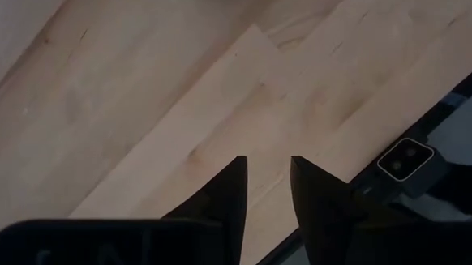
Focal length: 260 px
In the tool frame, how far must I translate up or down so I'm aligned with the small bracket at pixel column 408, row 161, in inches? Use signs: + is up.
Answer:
-2.5
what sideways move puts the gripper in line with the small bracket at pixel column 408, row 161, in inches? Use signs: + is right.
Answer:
5.7
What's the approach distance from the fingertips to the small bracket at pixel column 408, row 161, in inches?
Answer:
5.0
